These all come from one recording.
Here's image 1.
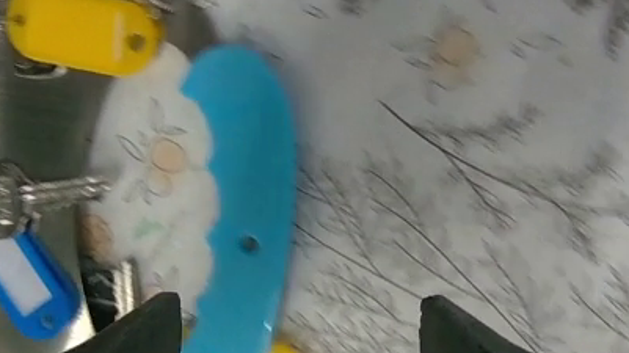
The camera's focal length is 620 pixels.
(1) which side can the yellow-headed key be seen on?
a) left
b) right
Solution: a
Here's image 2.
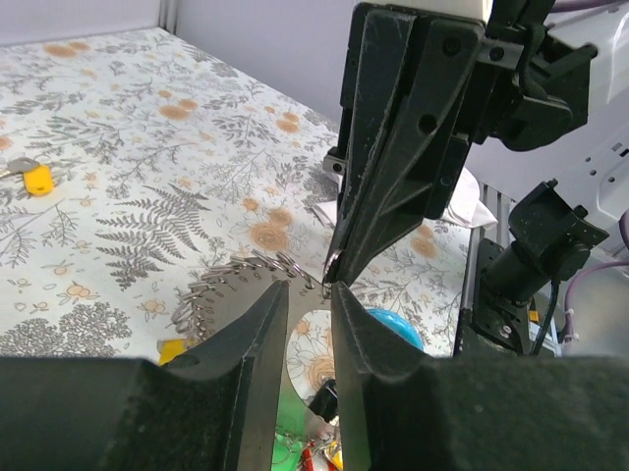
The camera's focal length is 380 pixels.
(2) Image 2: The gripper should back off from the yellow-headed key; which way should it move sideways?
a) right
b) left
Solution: a
